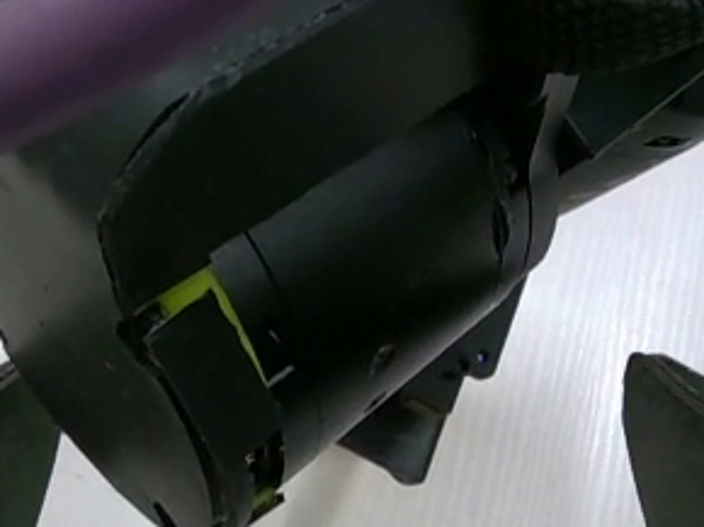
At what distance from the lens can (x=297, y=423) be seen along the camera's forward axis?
100mm

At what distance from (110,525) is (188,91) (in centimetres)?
29.4

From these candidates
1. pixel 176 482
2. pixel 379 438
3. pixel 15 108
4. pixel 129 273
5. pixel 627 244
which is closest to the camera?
pixel 15 108

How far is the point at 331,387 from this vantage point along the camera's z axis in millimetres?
101

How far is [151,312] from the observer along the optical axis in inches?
3.26

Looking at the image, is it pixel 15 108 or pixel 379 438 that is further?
pixel 379 438

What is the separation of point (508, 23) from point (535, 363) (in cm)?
26.5

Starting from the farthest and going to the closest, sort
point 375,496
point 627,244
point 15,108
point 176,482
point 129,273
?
point 627,244 > point 375,496 > point 176,482 > point 129,273 > point 15,108

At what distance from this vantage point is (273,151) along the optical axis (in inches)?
3.21

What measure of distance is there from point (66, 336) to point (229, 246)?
2.1 centimetres

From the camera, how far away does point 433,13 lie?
8.6 centimetres

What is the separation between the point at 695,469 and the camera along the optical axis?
0.116 m

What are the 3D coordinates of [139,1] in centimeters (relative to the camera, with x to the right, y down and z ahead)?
(-1.2, -1.5, 5.5)

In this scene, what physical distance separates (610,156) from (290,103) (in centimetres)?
6.3

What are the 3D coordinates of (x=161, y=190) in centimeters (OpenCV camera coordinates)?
(-1.5, -0.6, 7.4)

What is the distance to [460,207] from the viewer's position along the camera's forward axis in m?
0.104

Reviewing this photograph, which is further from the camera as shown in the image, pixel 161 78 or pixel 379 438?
pixel 379 438

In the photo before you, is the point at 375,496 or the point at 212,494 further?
the point at 375,496

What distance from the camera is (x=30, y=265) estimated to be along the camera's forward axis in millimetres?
90

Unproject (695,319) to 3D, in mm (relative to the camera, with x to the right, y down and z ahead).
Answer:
(126, 21, 346)

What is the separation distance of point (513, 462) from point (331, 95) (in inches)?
10.53

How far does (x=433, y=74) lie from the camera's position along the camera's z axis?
91mm
